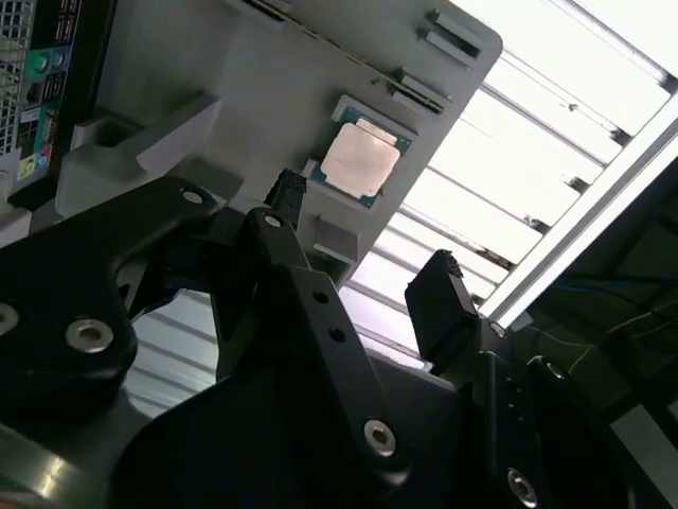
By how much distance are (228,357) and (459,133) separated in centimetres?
23.7

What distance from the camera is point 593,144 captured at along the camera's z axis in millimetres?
285

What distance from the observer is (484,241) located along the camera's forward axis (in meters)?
0.325

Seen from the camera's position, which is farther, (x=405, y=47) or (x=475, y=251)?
(x=475, y=251)

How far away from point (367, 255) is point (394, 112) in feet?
0.358

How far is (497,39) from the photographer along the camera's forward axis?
0.245 m

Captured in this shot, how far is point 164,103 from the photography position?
273mm

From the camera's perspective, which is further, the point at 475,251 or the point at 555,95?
the point at 475,251

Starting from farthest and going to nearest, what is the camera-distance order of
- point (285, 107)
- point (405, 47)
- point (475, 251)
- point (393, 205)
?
point (475, 251)
point (393, 205)
point (285, 107)
point (405, 47)

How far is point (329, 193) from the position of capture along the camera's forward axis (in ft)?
0.950

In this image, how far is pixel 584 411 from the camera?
0.100m

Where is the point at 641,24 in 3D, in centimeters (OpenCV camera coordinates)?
(18.1, -13.5, 24.8)

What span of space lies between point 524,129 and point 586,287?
113.4 cm

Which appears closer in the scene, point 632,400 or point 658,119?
point 658,119

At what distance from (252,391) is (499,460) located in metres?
0.044

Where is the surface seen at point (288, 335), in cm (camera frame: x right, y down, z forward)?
(-0.9, 1.6, 8.2)

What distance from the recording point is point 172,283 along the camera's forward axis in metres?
0.099

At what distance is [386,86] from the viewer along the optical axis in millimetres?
264

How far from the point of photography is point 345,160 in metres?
0.274

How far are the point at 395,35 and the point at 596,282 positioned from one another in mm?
1223

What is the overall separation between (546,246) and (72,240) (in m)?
0.324

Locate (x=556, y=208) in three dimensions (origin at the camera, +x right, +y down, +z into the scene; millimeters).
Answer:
(162, -32, 308)

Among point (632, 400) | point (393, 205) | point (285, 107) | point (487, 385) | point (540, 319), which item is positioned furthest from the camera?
point (632, 400)
